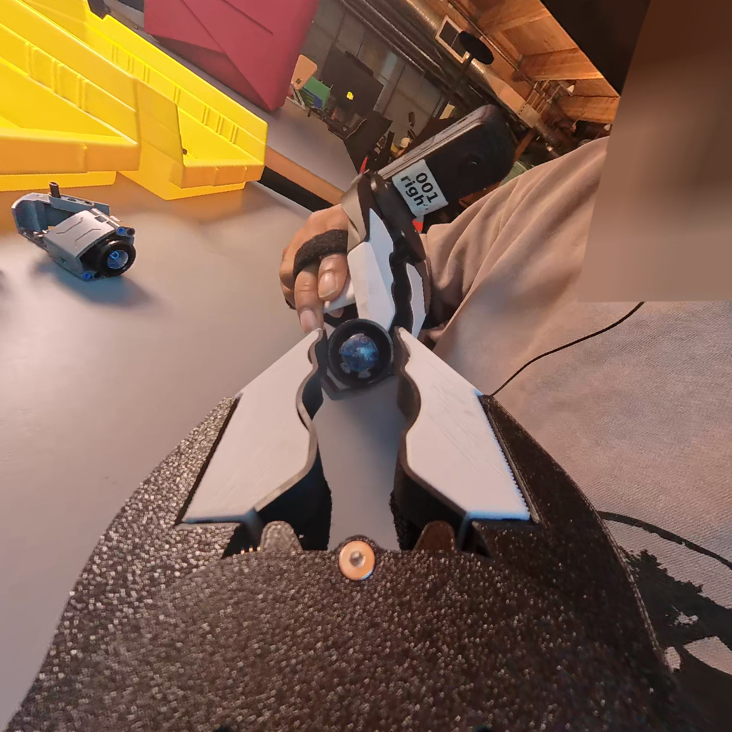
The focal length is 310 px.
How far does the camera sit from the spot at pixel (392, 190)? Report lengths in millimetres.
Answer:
238 mm
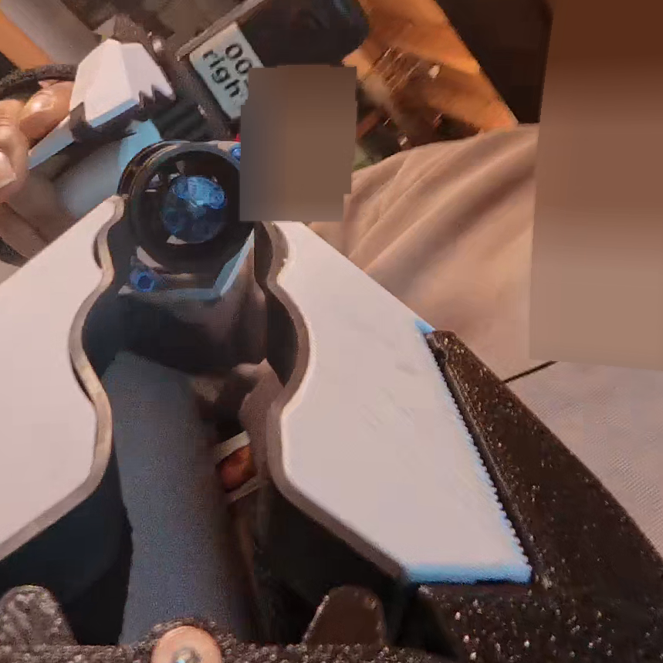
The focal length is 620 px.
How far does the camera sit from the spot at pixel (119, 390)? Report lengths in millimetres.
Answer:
343 mm
